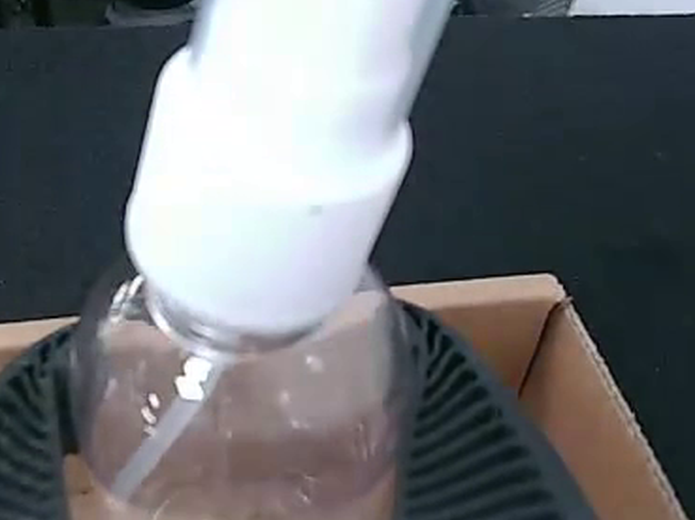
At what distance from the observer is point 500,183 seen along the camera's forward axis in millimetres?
233

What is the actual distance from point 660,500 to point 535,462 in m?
0.054

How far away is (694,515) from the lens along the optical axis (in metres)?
0.187

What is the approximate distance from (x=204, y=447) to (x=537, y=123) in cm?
17.2

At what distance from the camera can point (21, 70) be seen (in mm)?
236

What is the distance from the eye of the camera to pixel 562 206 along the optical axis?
23.0cm

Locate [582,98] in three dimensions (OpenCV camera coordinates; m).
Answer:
(0.069, -0.048, 0.255)

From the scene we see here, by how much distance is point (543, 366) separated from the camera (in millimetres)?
167

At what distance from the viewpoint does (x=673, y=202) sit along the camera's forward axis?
0.774 ft

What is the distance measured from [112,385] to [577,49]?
208 mm

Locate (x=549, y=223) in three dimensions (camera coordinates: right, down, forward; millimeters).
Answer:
(52, -10, 227)

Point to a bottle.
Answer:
(236, 509)

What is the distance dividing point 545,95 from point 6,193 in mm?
155

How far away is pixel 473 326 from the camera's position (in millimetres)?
158

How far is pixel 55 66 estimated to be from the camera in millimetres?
239
